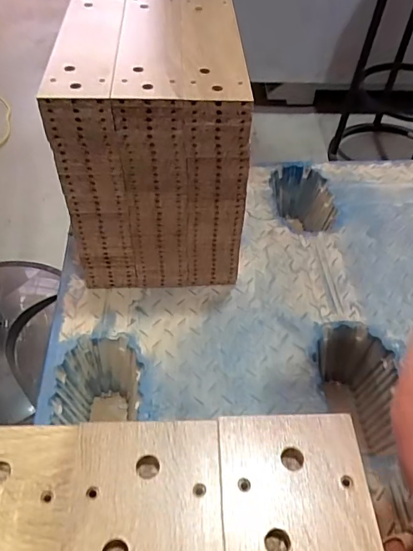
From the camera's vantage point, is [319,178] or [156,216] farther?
[319,178]

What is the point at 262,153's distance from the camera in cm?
156.0

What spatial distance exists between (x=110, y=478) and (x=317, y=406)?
18.51 inches

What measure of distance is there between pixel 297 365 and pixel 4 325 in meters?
0.56

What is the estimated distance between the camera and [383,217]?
97.6 cm

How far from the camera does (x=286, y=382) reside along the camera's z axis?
0.73 metres

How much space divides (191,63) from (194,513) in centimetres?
55.4

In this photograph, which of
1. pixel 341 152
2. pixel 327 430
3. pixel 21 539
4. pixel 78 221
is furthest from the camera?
pixel 341 152

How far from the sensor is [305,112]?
150.6cm

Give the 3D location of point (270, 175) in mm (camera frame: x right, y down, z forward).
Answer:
(141, -221, 1043)

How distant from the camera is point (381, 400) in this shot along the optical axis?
0.77m

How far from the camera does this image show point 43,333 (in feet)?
3.04

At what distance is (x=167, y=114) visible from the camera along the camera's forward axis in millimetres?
596

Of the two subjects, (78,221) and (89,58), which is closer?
(89,58)

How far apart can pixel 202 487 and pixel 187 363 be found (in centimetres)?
46.5

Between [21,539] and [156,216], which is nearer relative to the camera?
[21,539]

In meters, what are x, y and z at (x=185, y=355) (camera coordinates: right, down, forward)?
(-0.034, 0.129, 0.759)

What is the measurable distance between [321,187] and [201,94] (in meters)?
0.52

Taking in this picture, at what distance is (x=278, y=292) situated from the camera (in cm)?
85.1

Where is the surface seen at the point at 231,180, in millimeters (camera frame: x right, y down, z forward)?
(37, -138, 683)

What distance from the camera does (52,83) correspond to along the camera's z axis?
0.59 m

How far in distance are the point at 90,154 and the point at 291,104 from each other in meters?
1.12

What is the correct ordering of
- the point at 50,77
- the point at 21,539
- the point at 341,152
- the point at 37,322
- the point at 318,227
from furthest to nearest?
the point at 341,152 > the point at 318,227 > the point at 37,322 > the point at 50,77 > the point at 21,539
